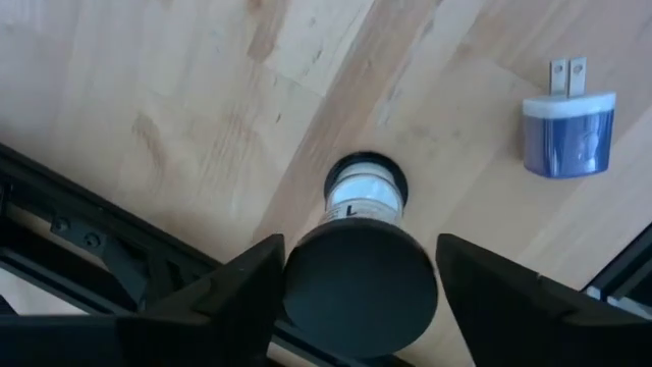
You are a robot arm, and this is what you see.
Is it more than 100 mm from the camera to the black-capped hourglass at x=361, y=245? -> No
I'd like the distance from the camera to the surface at x=62, y=299. (in millimeters) Number only. -> 224
How far does the blue plug adapter at x=568, y=129 lie from the point of view of this shot? (in millimeters) Number only. -> 130
Are the camera and the surface at x=157, y=153 separated by more than 90 mm? -> Yes
whether the surface at x=566, y=203 is farther from the viewer than the surface at x=435, y=334 -> No
